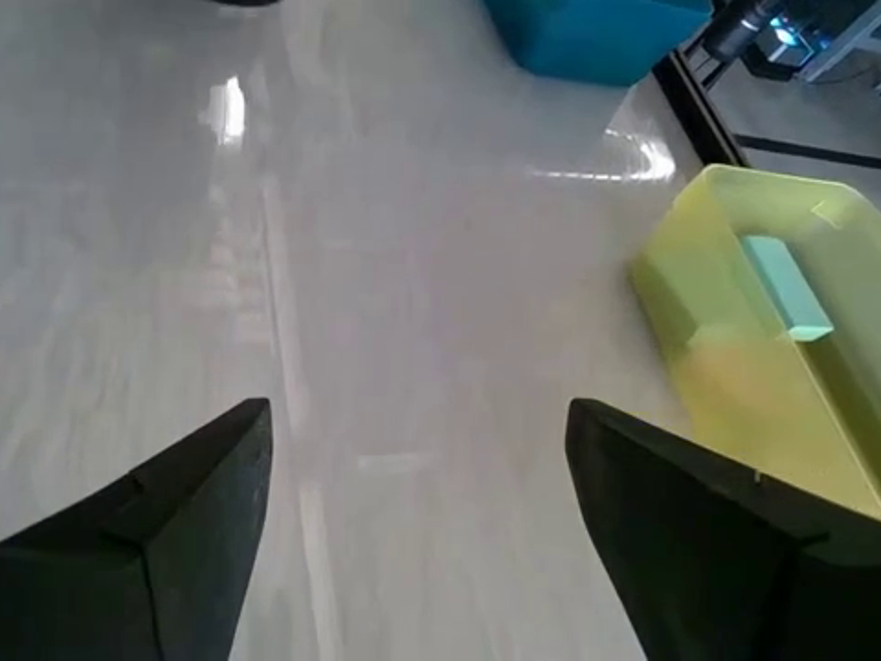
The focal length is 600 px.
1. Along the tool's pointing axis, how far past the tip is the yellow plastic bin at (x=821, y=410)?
about 11.3cm
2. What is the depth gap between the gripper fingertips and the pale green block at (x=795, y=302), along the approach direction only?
about 20.1cm
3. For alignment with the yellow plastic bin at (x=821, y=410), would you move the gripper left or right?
right
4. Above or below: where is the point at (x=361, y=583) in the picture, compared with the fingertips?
below
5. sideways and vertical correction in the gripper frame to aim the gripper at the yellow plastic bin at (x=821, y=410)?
17.5cm right, 5.7cm down
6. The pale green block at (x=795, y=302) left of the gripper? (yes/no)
no
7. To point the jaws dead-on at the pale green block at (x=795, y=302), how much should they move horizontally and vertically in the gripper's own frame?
22.1cm right, 4.0cm down
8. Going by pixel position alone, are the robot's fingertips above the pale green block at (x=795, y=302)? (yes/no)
no
